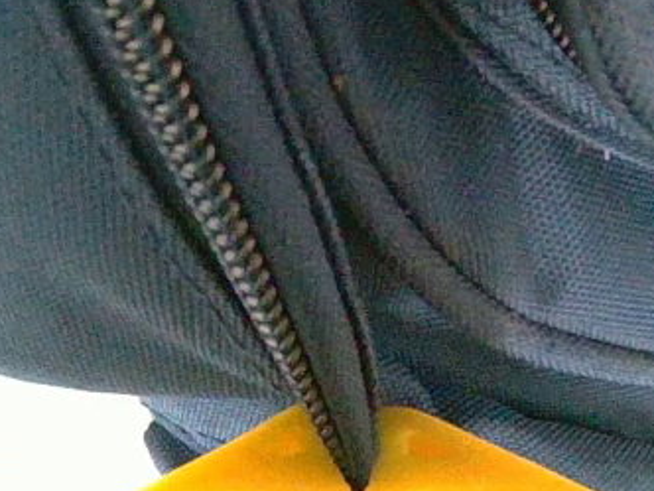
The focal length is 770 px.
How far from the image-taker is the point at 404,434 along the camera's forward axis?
8.5cm

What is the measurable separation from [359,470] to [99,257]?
1.48 inches

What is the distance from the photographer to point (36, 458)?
0.18 metres

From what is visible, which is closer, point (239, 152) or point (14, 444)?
point (239, 152)

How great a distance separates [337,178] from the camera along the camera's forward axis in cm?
9.4

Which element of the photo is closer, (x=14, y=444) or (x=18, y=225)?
(x=18, y=225)

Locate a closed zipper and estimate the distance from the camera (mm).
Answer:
(160,125), 75 mm

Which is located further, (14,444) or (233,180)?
(14,444)

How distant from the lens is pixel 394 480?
76mm

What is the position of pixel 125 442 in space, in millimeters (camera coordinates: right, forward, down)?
(-48, 190, 47)

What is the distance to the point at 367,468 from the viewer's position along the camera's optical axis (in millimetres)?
77

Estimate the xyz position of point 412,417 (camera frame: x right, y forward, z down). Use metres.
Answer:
(0.010, 0.088, 0.019)

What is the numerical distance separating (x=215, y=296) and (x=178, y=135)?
2.1cm

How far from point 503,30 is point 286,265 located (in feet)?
0.13

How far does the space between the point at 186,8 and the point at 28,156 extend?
0.086ft

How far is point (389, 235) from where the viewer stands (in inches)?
3.93

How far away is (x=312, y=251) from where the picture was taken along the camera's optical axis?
83 millimetres

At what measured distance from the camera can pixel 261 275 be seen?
83 millimetres
